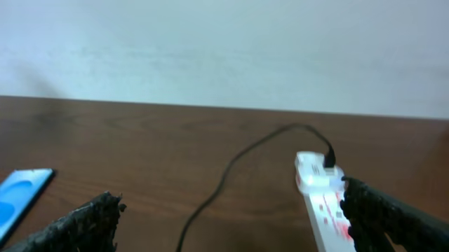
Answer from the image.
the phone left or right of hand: left
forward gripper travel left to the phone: 23.0cm
